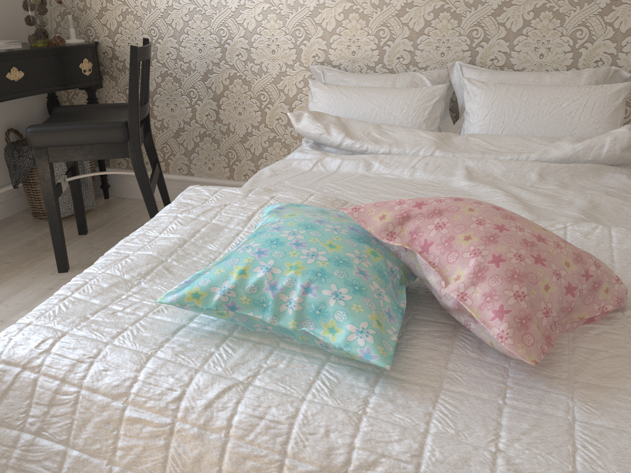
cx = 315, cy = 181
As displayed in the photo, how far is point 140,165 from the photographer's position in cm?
206

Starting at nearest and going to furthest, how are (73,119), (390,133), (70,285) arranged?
(70,285)
(390,133)
(73,119)

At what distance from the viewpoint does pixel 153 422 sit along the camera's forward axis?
74 cm

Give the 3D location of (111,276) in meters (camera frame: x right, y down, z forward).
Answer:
(-0.38, 0.18, 1.01)

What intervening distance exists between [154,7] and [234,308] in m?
2.10

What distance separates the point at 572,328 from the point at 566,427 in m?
0.23

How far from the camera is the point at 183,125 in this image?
2701 mm

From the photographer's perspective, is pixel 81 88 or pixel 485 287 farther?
pixel 81 88

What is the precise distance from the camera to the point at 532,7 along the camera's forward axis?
2040 millimetres

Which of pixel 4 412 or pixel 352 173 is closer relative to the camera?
pixel 4 412

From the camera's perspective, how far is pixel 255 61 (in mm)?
2470

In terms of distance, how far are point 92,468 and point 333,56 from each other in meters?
1.89

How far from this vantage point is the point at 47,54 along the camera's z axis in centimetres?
238

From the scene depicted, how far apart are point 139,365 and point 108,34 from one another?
7.45 ft

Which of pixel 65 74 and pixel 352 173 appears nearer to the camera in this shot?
pixel 352 173

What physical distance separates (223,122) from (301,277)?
6.27 feet

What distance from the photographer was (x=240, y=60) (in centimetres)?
249

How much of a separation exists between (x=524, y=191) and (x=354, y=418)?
39.3 inches

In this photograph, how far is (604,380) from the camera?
73 centimetres

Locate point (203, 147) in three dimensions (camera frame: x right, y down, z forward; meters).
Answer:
(-0.56, -0.17, 2.70)

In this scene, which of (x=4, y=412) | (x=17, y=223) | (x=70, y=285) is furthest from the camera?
(x=17, y=223)

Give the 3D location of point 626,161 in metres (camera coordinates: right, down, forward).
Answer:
(0.92, -0.06, 1.62)

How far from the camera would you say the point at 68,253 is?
2.30m
